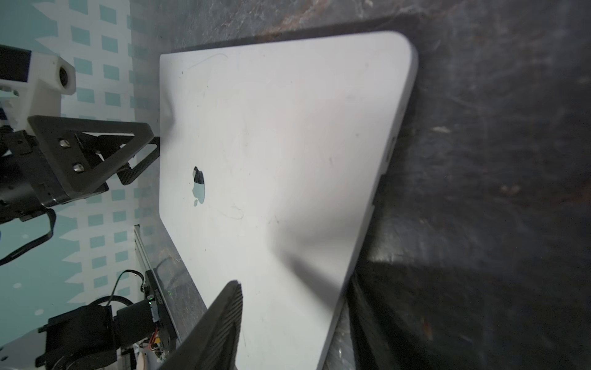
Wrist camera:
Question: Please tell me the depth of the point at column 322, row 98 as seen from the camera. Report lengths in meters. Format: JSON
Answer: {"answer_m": 0.087}

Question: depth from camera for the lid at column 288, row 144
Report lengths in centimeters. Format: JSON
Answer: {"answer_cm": 10.3}

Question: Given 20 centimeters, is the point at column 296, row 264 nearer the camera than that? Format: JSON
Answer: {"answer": true}

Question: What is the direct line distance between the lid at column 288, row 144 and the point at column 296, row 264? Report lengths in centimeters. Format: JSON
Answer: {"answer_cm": 6.0}

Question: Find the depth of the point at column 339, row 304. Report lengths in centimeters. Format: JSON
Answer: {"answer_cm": 9.9}

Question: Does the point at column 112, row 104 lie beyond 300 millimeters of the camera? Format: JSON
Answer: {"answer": true}

